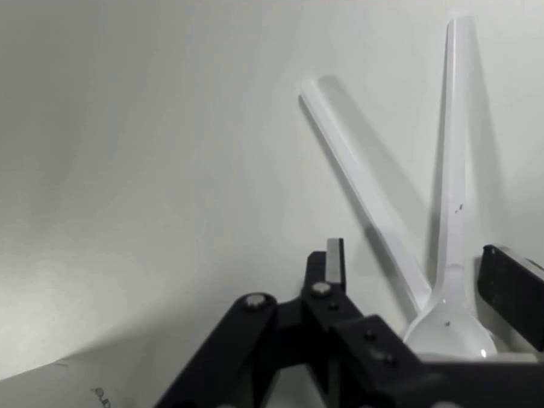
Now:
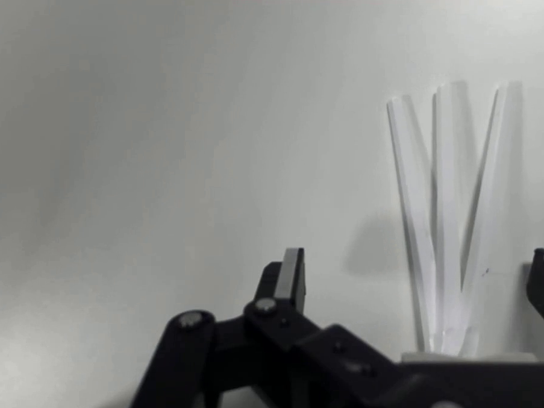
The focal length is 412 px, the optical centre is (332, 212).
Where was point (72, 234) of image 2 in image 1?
[50, 184]
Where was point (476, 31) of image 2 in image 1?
out of view
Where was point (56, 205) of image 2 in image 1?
[34, 156]
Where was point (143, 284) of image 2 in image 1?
[120, 234]
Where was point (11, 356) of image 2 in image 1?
out of view
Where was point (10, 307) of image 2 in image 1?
out of view
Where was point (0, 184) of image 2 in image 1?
out of view
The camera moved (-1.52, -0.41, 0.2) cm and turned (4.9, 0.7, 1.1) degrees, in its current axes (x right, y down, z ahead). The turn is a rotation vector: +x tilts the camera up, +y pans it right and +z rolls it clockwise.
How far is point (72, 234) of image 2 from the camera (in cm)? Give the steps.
Same point in image 1: (50, 184)
Lens distortion: small
Without the rotation = (50, 184) rotated by (-4.9, -0.7, -1.1) degrees = (43, 225)
Shift in x = 43 − 72 = -29 px
Pixels from centre = 43 − 332 = -289 px
Depth = (focal length × move right − pixels from centre × move ahead) / shift = (412 × (-1.52) − (-289) × 0.2) / (-29) = (-626.24 − (-57.8)) / (-29) = -568.44 / (-29) = 19.6 cm
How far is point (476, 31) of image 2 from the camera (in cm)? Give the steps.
Same point in image 1: out of view, so can't triangulate
Depth ≈ 16.7 cm
